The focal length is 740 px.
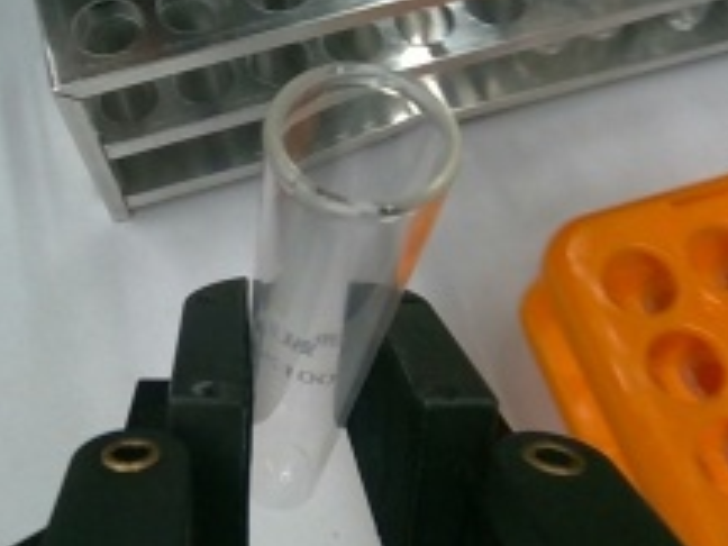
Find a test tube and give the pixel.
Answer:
[338, 284]

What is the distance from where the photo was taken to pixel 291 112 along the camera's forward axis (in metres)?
0.063

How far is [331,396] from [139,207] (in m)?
0.179

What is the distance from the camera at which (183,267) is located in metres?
0.237

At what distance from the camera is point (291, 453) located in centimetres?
10.0

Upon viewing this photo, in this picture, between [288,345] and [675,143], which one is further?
[675,143]

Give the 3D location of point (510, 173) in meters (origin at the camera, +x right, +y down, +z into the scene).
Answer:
(0.048, -0.034, 0.263)

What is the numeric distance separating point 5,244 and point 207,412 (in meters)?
0.197

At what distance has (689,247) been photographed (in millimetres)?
201

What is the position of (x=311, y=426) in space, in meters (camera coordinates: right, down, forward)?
(-0.007, 0.019, 0.092)

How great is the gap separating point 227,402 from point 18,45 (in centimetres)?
25.4

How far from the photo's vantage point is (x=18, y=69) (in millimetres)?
265

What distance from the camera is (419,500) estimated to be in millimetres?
78

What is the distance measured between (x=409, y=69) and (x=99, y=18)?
0.092 meters

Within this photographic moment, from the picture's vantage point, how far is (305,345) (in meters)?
0.076

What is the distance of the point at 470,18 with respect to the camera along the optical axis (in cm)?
23.4

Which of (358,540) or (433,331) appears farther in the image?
(358,540)

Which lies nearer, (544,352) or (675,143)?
(544,352)
